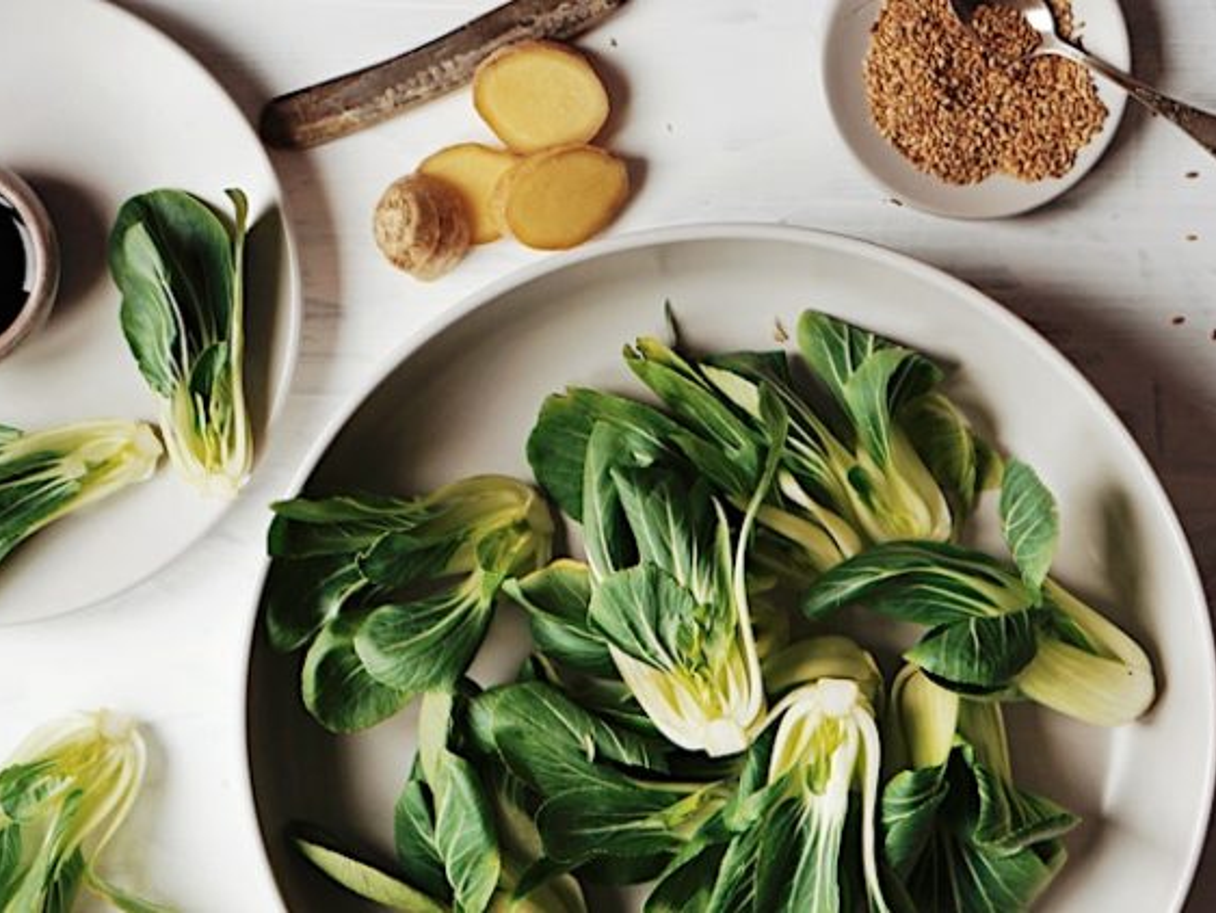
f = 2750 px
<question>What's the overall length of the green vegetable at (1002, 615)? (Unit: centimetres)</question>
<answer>10 centimetres</answer>
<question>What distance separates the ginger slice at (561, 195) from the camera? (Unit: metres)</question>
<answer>0.92 metres</answer>
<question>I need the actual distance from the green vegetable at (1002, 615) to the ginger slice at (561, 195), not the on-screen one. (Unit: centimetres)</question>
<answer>20 centimetres</answer>
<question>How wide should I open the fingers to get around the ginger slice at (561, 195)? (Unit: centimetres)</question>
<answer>3 centimetres</answer>
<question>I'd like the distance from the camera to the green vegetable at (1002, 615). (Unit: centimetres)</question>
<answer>85 centimetres</answer>
